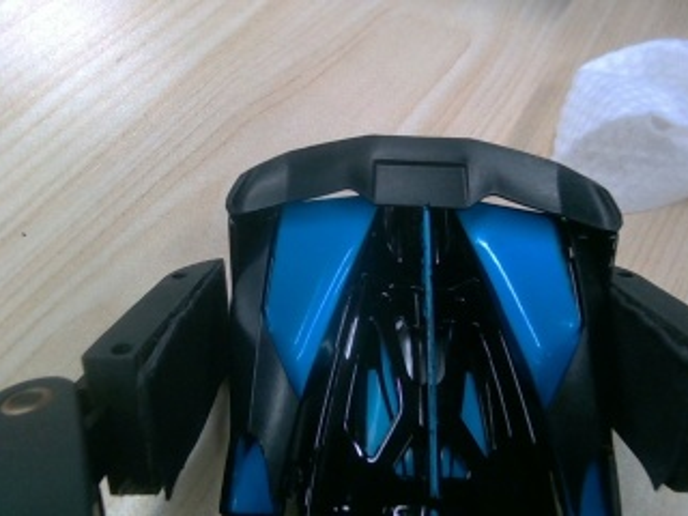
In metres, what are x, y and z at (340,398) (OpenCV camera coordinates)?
(0.000, 0.020, 0.066)

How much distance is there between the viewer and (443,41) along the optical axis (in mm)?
141

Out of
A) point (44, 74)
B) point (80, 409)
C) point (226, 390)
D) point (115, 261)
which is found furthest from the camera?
point (44, 74)

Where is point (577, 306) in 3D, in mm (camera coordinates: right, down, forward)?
(37, 8, 72)

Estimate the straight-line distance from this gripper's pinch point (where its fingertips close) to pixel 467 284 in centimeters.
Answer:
4.1

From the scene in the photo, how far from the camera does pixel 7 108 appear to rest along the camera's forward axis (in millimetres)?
129

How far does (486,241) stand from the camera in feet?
0.250

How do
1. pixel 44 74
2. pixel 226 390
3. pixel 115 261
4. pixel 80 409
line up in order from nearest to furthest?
pixel 80 409 → pixel 226 390 → pixel 115 261 → pixel 44 74

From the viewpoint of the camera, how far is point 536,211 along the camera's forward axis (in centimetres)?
7.8

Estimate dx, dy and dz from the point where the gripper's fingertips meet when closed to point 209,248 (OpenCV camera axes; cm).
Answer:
(-4.4, -1.0, 0.0)

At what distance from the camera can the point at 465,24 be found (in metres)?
0.144

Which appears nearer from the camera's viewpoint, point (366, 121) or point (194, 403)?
point (194, 403)

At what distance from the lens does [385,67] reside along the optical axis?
0.136 m

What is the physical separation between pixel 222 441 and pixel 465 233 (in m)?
0.062

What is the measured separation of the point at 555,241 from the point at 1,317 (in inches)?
4.64

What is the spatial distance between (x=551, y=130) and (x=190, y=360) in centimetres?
11.2

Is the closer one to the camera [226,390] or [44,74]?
[226,390]

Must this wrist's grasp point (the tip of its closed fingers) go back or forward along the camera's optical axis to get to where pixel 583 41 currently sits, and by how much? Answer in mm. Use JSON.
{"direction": "forward", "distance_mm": 29}

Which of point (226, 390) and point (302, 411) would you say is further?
point (226, 390)

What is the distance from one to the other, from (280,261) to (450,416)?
3.4cm

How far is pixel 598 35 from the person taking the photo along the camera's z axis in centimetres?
14.3

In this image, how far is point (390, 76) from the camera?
0.135 m

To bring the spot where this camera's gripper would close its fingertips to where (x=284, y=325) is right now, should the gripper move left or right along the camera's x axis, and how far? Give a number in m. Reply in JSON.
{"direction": "left", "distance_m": 0.020}

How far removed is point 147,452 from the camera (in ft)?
0.203

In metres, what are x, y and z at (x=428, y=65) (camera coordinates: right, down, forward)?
(0.025, -0.057, 0.137)

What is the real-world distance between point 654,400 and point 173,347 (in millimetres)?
70
